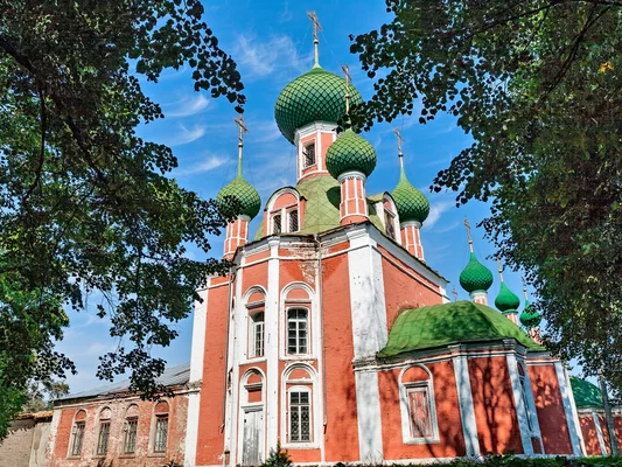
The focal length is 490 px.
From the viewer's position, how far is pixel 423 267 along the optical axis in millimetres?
18214

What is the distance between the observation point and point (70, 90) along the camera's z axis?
4.86 meters

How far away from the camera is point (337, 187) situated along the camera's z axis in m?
18.1

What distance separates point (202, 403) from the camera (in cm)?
1647

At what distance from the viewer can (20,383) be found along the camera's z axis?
318 inches

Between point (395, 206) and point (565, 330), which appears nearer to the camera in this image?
point (565, 330)

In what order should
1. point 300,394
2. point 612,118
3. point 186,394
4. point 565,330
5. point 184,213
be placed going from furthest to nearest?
1. point 186,394
2. point 300,394
3. point 565,330
4. point 184,213
5. point 612,118

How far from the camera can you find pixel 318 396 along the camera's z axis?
46.0 feet

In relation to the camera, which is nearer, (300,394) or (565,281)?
(565,281)

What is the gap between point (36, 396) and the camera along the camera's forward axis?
41.6 ft

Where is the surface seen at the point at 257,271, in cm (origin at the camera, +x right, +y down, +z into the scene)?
(-173, 122, 1590)

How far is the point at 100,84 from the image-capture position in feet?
17.2

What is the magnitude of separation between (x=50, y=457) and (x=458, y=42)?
2314cm

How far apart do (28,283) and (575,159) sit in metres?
8.27

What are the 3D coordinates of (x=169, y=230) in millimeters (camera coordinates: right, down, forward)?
(-2193, -45, 7659)

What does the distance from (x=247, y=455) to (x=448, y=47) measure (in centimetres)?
1238

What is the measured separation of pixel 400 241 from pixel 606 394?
29.4ft

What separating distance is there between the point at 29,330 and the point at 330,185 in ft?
38.9

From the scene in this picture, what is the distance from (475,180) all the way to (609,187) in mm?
2731

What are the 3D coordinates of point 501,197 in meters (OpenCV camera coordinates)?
(3.39, -0.63, 8.78)

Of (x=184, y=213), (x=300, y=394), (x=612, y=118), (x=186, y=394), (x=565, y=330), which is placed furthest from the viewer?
(x=186, y=394)

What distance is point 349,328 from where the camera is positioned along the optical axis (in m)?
14.4

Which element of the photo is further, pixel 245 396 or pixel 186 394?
pixel 186 394
